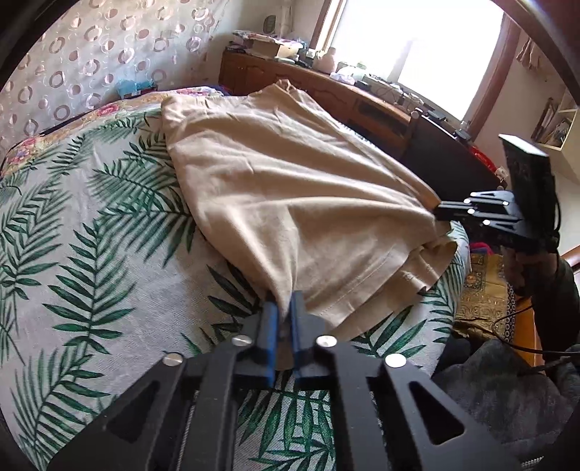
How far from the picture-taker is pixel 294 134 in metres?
0.21

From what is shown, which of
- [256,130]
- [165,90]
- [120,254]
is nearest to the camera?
[120,254]

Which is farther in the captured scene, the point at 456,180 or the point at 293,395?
the point at 456,180

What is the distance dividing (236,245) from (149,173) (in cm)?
13.1

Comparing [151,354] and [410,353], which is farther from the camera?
[410,353]

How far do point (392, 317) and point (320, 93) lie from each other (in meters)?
1.51

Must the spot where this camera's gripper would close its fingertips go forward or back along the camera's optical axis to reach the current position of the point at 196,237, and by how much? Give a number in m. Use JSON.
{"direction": "forward", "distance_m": 0.022}

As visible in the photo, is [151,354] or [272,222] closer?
[151,354]

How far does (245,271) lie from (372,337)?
0.10 m

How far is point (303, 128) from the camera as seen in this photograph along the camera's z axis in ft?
0.77

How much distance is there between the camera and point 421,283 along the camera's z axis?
0.532 ft

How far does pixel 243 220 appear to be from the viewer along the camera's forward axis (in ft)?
0.47

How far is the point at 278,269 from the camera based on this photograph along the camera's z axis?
0.12 meters

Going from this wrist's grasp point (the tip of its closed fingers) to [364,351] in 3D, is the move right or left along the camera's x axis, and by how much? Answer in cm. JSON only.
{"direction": "right", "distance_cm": 5.2}

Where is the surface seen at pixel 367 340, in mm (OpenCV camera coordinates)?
(55, 64, 133)

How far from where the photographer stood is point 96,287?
105 millimetres

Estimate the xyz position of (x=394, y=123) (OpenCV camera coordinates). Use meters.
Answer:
(0.624, -0.687, 1.031)

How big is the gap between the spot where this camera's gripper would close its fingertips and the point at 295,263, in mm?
24

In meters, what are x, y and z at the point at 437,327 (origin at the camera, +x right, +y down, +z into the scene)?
(0.130, 0.071, 0.148)

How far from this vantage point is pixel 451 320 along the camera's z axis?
0.511ft

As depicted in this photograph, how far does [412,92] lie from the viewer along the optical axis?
3.791 ft

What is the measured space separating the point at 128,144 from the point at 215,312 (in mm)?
228

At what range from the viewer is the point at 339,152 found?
8.24 inches

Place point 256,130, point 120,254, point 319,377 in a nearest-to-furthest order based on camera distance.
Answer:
point 319,377 < point 120,254 < point 256,130

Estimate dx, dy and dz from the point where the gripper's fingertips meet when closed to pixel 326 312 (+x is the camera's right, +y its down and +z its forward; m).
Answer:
(0.026, 0.007, 0.000)

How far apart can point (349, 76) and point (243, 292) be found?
1.62m

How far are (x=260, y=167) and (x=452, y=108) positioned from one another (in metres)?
1.72
